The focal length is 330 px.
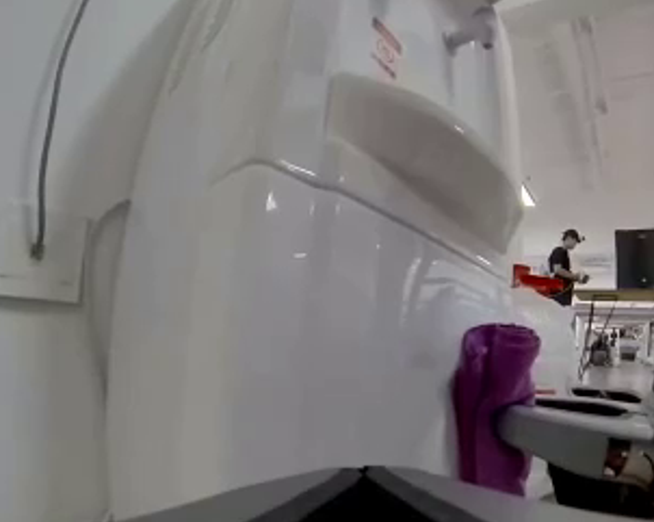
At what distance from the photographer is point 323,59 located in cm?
13.3

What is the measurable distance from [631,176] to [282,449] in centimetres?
657.0

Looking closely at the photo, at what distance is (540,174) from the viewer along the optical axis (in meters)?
4.96

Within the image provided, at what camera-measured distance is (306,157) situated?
0.12 meters

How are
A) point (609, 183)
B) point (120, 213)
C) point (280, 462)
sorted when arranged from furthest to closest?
point (609, 183) > point (120, 213) > point (280, 462)

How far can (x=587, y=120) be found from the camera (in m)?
3.43

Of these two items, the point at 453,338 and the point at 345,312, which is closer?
the point at 345,312

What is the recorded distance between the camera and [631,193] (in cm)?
432.0

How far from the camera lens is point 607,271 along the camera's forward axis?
15.091ft

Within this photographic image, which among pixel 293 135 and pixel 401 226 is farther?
pixel 401 226

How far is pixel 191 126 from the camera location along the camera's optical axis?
0.19 m

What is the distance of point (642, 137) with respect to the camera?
3.26 metres

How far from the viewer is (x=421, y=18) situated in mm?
274

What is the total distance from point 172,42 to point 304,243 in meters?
0.40

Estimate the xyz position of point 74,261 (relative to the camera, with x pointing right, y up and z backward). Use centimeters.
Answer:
(-24.6, 0.6, -28.1)

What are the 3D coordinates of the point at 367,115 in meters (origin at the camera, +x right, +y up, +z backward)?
(0.017, 0.066, -0.141)

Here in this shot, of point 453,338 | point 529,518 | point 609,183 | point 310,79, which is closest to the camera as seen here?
point 529,518

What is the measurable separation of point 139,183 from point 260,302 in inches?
10.65

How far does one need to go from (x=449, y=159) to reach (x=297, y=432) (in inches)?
5.83

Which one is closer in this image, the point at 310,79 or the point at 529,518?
the point at 529,518

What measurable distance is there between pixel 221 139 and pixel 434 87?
0.22 meters

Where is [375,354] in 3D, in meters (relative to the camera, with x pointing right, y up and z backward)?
(0.022, -0.043, -0.144)

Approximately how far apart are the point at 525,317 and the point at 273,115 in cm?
63.4
